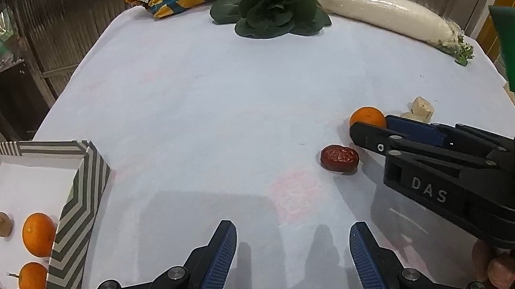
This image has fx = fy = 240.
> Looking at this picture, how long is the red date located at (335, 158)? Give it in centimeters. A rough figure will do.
3cm.
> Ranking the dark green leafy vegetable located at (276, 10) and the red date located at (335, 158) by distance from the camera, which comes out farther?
The dark green leafy vegetable.
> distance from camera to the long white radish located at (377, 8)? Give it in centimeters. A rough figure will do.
33cm.
